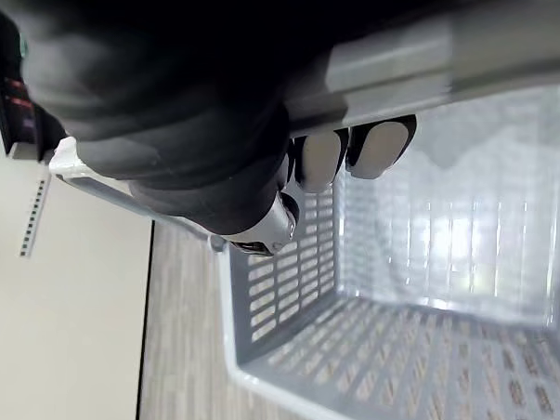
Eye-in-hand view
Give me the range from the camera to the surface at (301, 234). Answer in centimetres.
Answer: Maybe 31.5 centimetres.
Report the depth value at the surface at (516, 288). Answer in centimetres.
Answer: Roughly 26.5 centimetres from the viewpoint.
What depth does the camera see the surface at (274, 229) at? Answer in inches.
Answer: Around 3.9 inches.
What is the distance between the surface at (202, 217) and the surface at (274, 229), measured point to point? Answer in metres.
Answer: ~0.031 metres
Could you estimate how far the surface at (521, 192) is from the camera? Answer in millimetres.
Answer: That's 262 millimetres.
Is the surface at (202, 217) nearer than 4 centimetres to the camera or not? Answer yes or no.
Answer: No.
